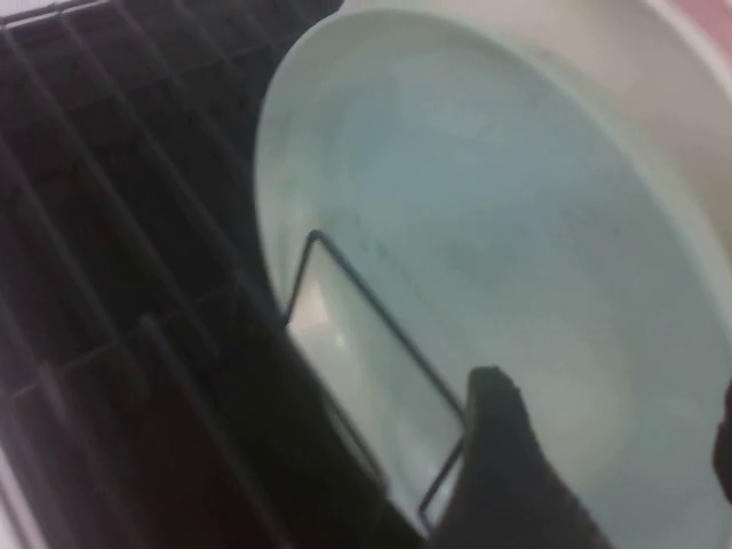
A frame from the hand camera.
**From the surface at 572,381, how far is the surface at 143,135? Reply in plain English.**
Measured point to point, the surface at 572,381 and the surface at 143,135 are 23.5 centimetres apart.

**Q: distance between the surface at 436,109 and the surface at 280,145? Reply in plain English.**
The straight-line distance between the surface at 436,109 and the surface at 280,145 is 7.1 centimetres.

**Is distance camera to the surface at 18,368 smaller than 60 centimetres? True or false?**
true

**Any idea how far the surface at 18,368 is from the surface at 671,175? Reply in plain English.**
As the crow flies, the surface at 18,368 to the surface at 671,175 is 23.4 centimetres.

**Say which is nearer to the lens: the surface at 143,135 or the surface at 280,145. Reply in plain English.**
Comparing how far the surface at 143,135 and the surface at 280,145 are from the camera, the nearer is the surface at 280,145.

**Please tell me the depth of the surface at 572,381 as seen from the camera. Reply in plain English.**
Measured from the camera, the surface at 572,381 is 18.6 centimetres away.

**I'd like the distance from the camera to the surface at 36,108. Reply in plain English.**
The estimated depth of the surface at 36,108 from the camera is 32.7 centimetres.

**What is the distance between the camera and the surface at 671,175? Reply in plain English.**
In this image, the depth of the surface at 671,175 is roughly 12.8 centimetres.

